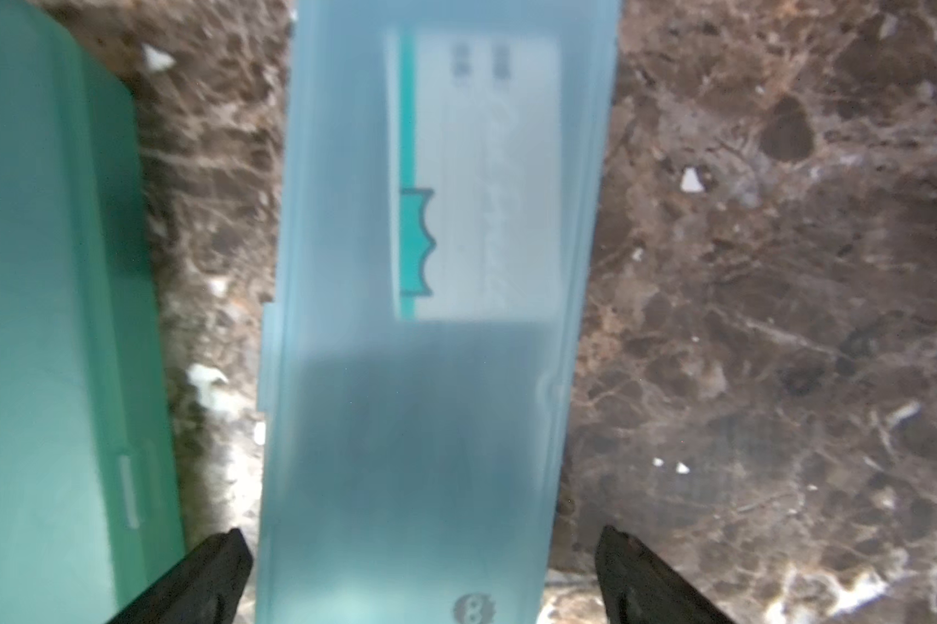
| the translucent blue pencil case at (452, 99) offset left or right of the jaws | right by 0.007 metres |
| wrist image vertical delta from the tool axis to the translucent blue pencil case at (452, 99) | up by 0.095 metres |
| remaining fingertip advance to the translucent blue pencil case at (452, 99) | 0.033 metres |
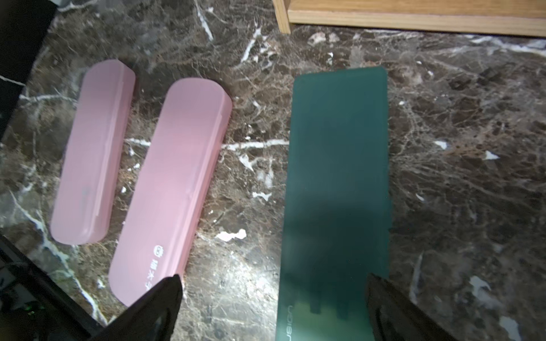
| the outer pink case at (156, 237) offset left or right of the jaws | left by 0.110 metres |
| wrist image vertical delta from the tool axis to the green case at (338, 203) | up by 0.013 metres |
| remaining fingertip advance to the outer pink case at (156, 237) | 0.075 metres |
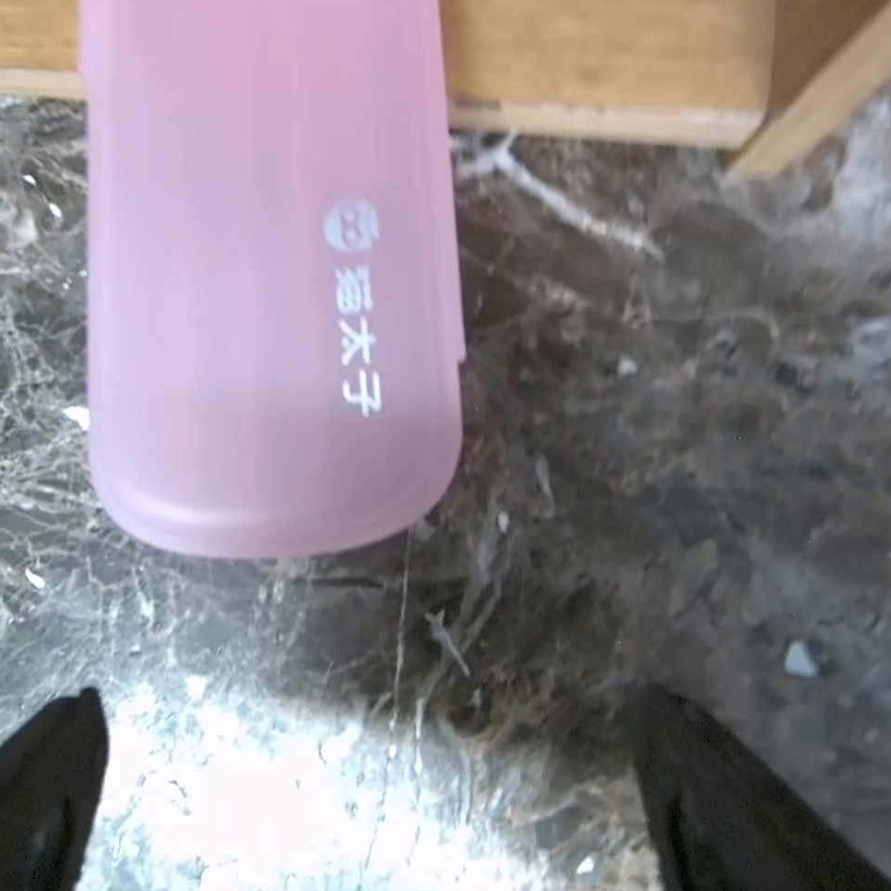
| the outer pink case at (275, 299) offset left or right of the jaws | left by 0.018 metres |
| wrist image vertical delta from the tool axis to the outer pink case at (275, 299) | up by 0.044 metres |
| remaining fingertip advance to the outer pink case at (275, 299) | 0.051 metres |
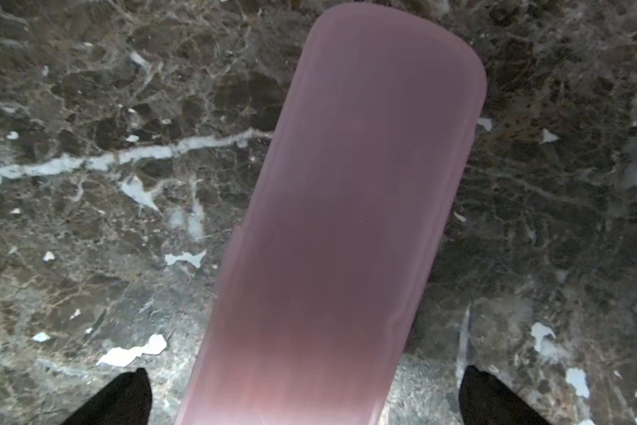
| the outer pink case at (320, 367) offset left or right of the jaws | right by 0.007 metres |
| remaining fingertip advance to the outer pink case at (320, 367) | 0.022 metres |
